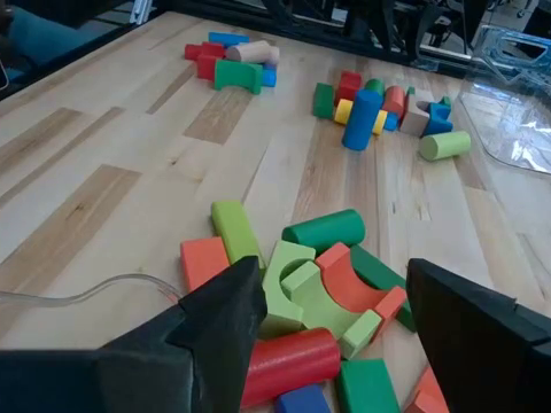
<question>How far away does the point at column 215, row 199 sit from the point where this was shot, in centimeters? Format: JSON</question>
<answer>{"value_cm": 33.1}</answer>
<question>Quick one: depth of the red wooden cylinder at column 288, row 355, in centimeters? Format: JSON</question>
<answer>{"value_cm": 20.0}</answer>
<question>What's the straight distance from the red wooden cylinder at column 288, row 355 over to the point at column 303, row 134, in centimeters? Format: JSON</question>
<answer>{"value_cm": 28.9}</answer>
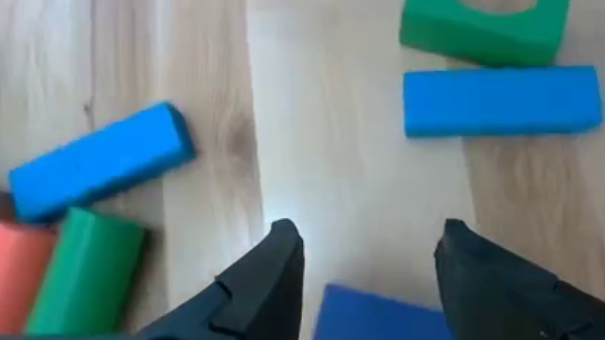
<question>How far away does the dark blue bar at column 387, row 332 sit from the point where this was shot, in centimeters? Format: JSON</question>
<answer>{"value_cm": 16.8}</answer>
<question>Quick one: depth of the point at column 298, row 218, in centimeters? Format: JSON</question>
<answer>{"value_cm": 19.4}</answer>
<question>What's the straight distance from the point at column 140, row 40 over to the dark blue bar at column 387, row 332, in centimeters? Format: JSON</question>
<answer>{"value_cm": 17.1}</answer>
